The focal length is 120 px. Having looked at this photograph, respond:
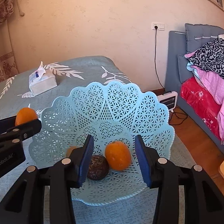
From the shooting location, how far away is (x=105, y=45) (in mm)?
1051

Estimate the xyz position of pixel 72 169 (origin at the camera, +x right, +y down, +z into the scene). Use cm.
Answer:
(-2.7, 4.0, 7.4)

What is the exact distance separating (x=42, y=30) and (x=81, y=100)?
1.062 metres

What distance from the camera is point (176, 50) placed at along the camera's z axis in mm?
1138

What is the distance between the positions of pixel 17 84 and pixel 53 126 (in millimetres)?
413

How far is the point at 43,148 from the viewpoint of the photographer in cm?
16.3

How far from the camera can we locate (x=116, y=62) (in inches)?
46.80

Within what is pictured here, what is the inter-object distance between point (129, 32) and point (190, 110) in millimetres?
1053

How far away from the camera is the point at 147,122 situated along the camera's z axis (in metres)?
0.195

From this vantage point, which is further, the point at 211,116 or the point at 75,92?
the point at 211,116

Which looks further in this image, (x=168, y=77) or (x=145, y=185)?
(x=168, y=77)

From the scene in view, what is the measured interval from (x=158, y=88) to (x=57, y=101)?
1.545 m

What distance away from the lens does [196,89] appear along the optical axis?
3.334 ft

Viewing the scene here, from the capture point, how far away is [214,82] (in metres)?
0.792

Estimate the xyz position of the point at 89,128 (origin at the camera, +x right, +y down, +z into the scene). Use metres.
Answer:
(-0.043, 0.032, 0.228)

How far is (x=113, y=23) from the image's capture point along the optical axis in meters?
0.936

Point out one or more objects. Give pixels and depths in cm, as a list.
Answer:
- dark wrinkled round fruit (97,168): 14.6 cm
- pale blue plastic lattice basket (114,105): 24.2 cm

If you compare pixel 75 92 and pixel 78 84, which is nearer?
pixel 75 92
